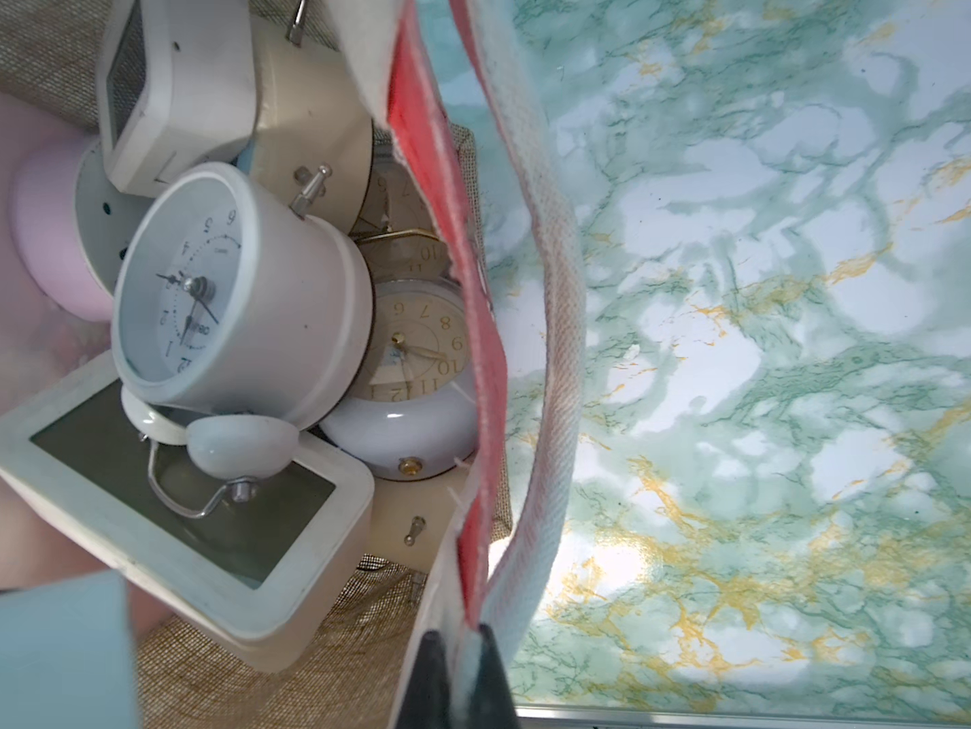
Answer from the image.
> the smooth white twin-bell clock @ (237, 293), width
A. 0.182 meters
B. 0.129 meters
C. 0.091 meters
C
> Need depth of the flat screen clock @ (181, 492) from the camera.
A. 0.320 meters
B. 0.087 meters
C. 0.167 meters
C
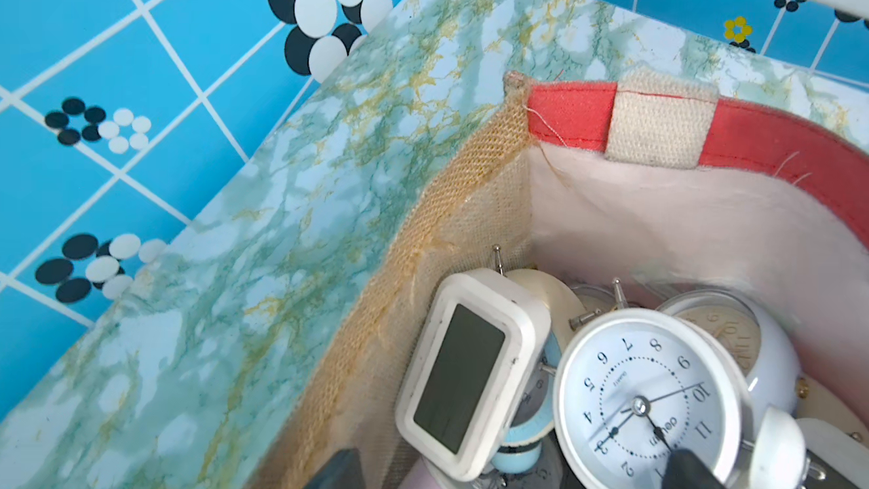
> the webbing handle @ (656, 122), width
A. 0.071 meters
B. 0.040 meters
C. 0.129 meters
D. 0.022 meters
B
> Need depth of the webbing handle @ (656, 122) from the camera.
A. 0.180 meters
B. 0.335 meters
C. 0.053 meters
D. 0.097 meters
A
